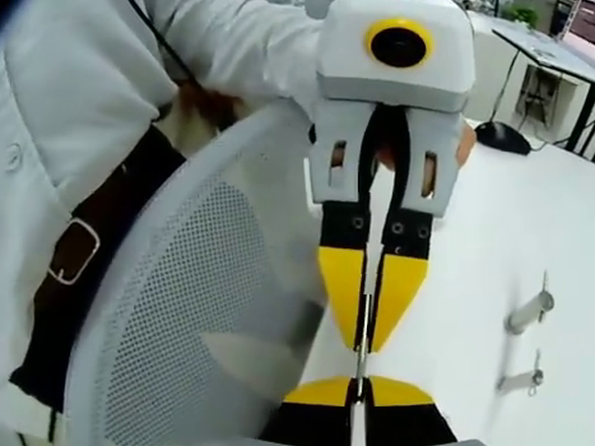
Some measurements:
Who's closer to the camera, point (124, 287) or point (530, 110)?
Point (124, 287)
Which lies at a shorter distance from the camera: point (198, 359) or point (552, 105)?
Point (198, 359)
Tell me the distance from the viewpoint to point (347, 209).
0.121 m
